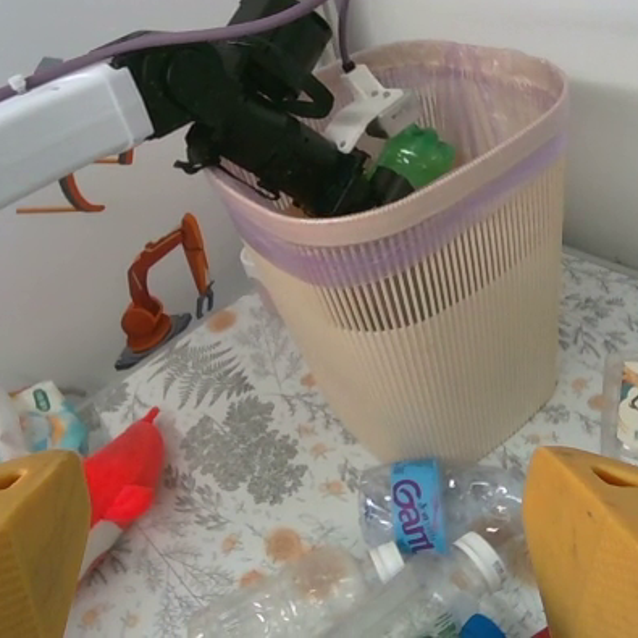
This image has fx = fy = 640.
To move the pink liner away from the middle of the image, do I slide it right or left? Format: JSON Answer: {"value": "right"}
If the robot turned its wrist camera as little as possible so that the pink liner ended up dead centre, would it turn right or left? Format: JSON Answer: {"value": "right"}
